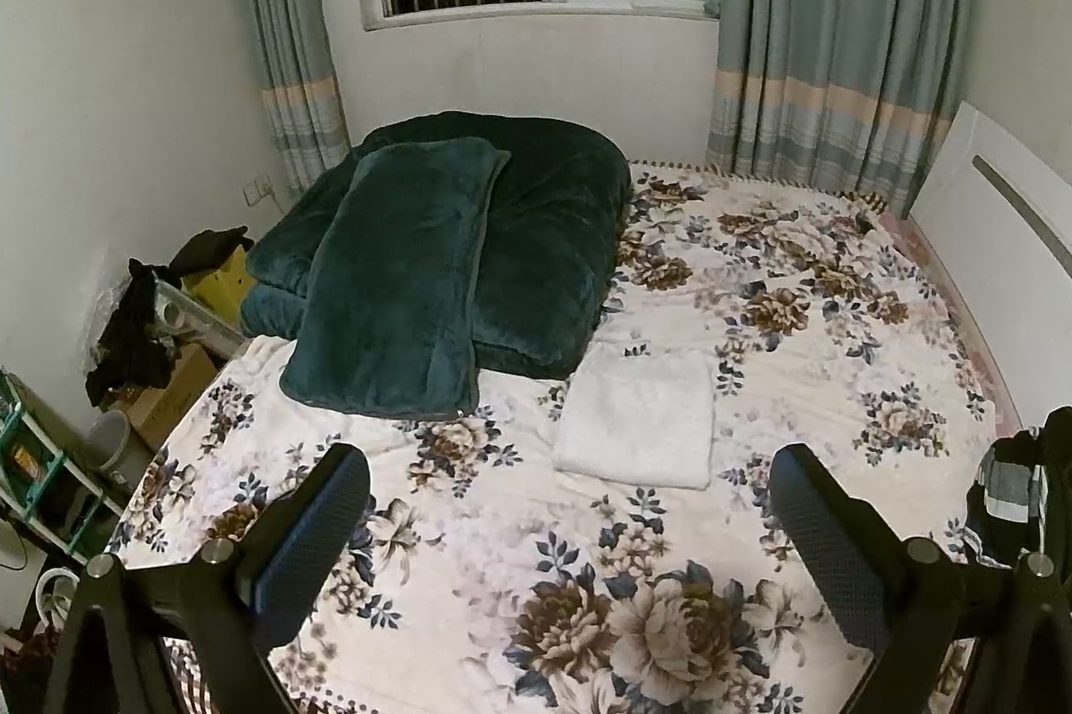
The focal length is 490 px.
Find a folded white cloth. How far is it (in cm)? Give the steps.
Location: (637, 417)
Edges: (562, 406), (714, 423)
Apparent size = √((714 − 562)² + (423 − 406)²) = 153 px
Real size ≈ 24.0 cm
Distance from the camera = focal length × real size / apparent size = 490 × 24.0 / 153 = 76.9 cm
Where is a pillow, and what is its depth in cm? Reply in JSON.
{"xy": [437, 257], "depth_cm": 88.6}
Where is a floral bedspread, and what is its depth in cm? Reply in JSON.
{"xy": [802, 321], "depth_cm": 93.7}
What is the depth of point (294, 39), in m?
1.466
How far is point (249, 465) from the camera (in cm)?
71.0
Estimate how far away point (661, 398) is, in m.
0.762
